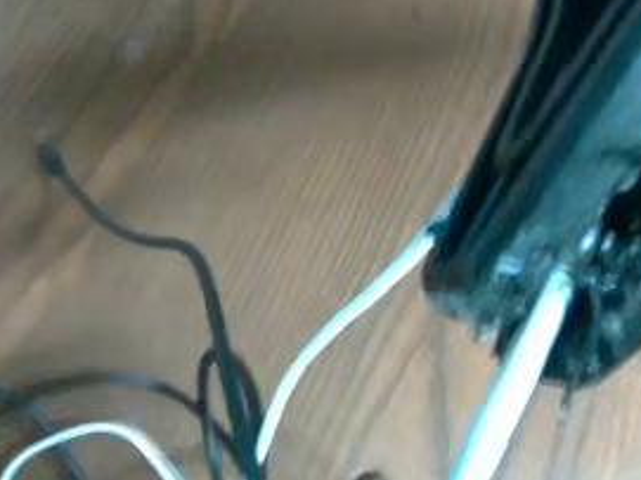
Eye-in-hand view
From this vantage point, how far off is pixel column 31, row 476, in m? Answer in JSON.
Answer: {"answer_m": 0.339}
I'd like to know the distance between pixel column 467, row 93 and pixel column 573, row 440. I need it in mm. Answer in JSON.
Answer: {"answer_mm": 220}
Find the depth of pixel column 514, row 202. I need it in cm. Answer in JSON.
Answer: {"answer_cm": 6.2}
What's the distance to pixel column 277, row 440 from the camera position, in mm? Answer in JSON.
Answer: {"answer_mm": 364}
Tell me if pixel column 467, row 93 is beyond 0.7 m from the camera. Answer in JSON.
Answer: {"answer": false}
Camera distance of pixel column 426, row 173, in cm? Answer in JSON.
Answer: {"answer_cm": 45.1}
